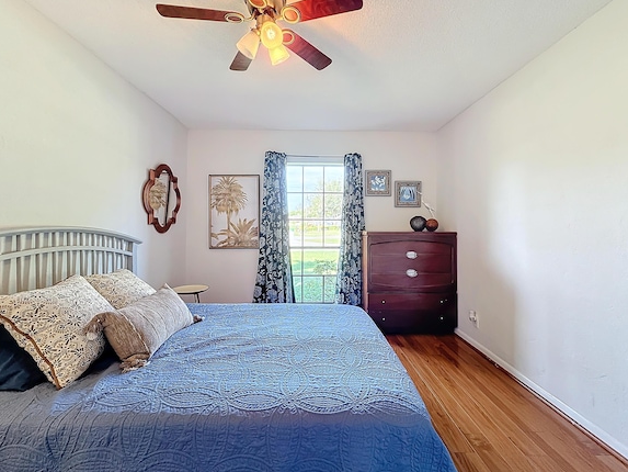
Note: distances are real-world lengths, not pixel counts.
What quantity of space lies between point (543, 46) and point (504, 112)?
59 centimetres

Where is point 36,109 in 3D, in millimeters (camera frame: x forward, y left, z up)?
(1727, 1587, 726)

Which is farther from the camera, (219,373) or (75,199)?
(75,199)

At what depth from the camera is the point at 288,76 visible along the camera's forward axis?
2.43m

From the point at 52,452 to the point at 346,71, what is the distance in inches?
105

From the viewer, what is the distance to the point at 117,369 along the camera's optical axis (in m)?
1.38

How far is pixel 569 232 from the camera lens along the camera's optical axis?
1.97 metres

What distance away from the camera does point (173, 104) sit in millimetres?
3065

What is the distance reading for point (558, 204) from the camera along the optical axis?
2056 mm

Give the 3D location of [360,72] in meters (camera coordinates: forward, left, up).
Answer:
(2.39, -0.37, 1.30)

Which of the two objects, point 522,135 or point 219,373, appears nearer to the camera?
point 219,373

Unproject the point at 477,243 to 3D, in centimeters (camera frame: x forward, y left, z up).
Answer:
(308, -165, -7)

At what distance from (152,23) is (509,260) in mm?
3114

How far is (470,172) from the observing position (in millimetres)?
3168

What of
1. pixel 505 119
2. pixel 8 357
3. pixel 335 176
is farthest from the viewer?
pixel 335 176

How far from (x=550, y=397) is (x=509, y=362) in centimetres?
45

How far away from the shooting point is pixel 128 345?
143 cm

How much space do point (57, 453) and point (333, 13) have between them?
2.00 m

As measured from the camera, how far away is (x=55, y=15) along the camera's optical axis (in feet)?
5.78

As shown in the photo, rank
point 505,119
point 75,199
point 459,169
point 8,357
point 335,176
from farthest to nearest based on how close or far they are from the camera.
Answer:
point 335,176
point 459,169
point 505,119
point 75,199
point 8,357

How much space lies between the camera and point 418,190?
3.98m

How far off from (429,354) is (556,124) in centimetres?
217

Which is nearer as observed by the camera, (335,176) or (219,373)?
(219,373)
